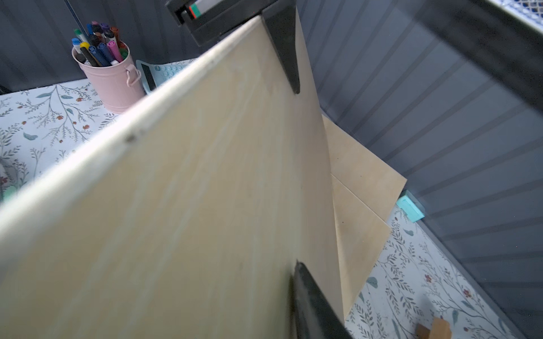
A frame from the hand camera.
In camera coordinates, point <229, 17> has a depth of 0.112 metres.
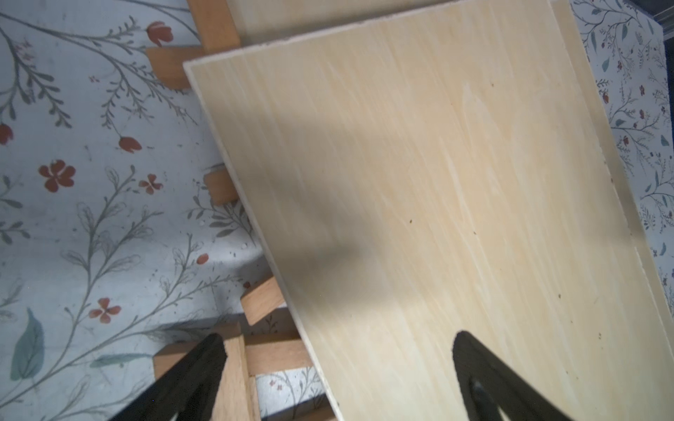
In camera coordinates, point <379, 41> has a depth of 0.156 metres.
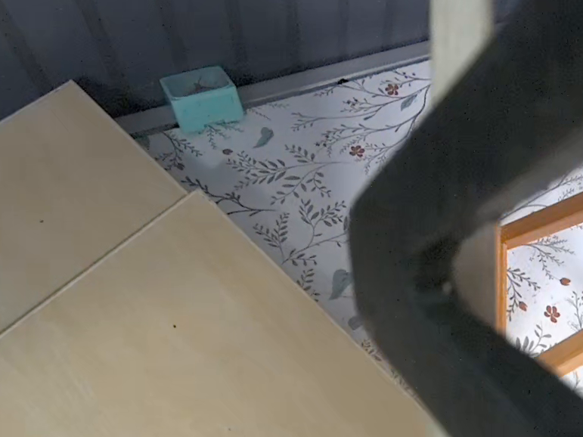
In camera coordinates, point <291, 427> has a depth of 0.365 metres.
